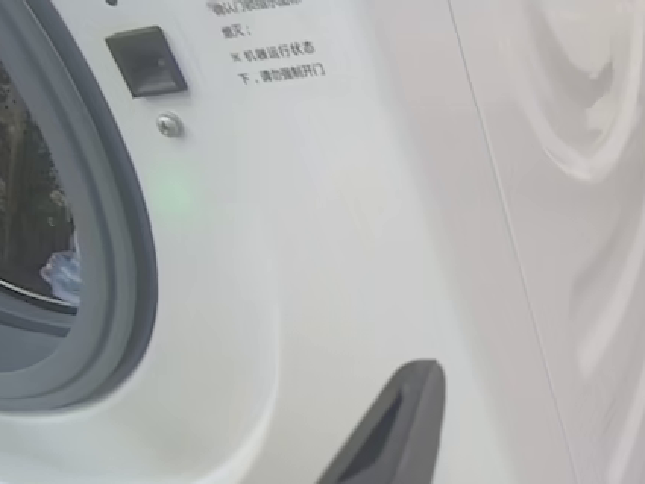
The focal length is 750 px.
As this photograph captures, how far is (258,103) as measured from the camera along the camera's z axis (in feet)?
0.786

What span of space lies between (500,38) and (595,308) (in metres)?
0.168

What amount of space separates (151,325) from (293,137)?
157 millimetres

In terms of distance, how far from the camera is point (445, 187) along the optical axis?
236 millimetres

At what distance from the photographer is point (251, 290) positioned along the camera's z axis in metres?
0.300

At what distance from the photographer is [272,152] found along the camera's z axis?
0.247m

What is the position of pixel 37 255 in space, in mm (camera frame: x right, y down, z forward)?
(-175, 12, 568)

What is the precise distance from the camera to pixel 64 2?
0.950 ft

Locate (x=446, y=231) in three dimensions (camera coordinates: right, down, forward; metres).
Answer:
(0.037, -0.003, 0.237)

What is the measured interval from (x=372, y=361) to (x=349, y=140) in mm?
86

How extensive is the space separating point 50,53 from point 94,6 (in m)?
0.033

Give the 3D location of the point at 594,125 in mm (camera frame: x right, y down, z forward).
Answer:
(140, -64, 389)

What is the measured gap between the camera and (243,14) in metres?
0.226

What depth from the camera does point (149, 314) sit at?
36.2cm

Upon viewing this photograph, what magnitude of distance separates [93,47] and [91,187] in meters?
0.058

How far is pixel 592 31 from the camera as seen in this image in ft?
1.270

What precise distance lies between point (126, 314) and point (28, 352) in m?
0.105

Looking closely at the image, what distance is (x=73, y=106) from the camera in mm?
311
